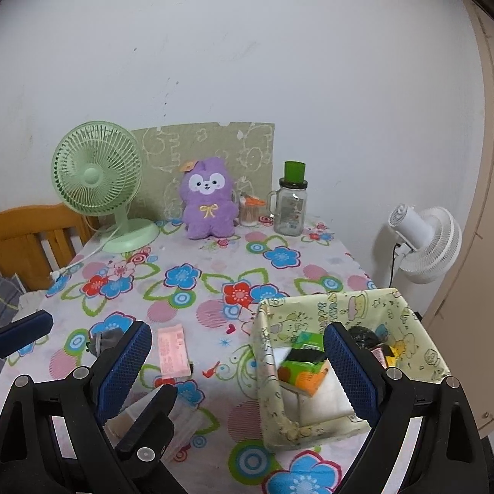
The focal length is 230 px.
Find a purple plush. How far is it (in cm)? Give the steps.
Location: (205, 187)
Endpoints: (183, 202), (231, 195)
Size in the image = √((231 - 183)² + (202 - 195)²) = 49 px
Physical size ≈ 12.4 cm
Depth = focal length × physical size / size in the image = 230 × 12.4 / 49 = 58.2 cm
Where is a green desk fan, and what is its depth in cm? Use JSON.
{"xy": [96, 168], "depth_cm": 38.3}
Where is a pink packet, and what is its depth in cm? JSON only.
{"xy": [172, 347], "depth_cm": 30.8}
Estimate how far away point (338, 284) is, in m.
0.44
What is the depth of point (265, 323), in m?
0.23
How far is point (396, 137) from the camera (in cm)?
58.9
